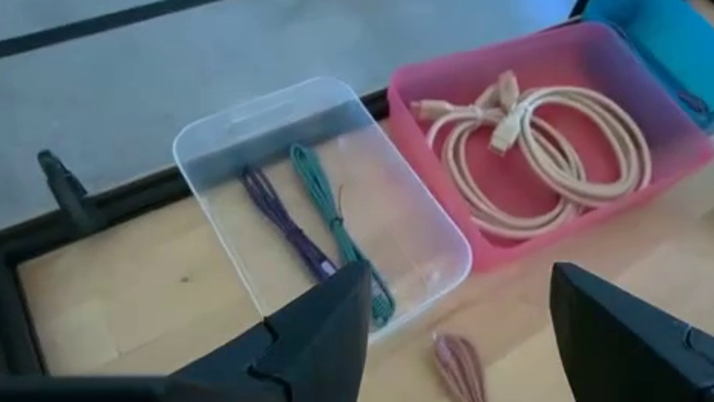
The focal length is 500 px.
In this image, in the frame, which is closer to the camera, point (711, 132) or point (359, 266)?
point (359, 266)

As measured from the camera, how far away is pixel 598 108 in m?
0.482

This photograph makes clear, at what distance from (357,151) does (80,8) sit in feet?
5.559

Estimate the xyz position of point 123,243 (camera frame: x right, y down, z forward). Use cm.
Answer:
(-17.8, 3.2, 40.3)

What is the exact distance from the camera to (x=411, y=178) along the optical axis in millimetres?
365

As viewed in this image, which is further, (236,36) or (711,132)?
(236,36)

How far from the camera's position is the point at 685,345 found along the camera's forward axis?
64 mm

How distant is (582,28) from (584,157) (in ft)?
0.434

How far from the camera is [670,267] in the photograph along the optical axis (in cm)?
42.4

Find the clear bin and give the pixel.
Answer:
(320, 207)

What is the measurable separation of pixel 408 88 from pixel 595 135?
8.37 inches

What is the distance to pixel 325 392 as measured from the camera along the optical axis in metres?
0.073

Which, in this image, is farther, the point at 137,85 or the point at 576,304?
the point at 137,85

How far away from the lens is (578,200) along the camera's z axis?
41.9 centimetres

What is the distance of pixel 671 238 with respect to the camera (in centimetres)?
43.9

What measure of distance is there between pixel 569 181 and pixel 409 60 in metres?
1.381

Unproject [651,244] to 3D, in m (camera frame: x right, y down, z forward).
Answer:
(0.276, 0.041, 0.435)

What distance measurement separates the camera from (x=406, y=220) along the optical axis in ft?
1.307
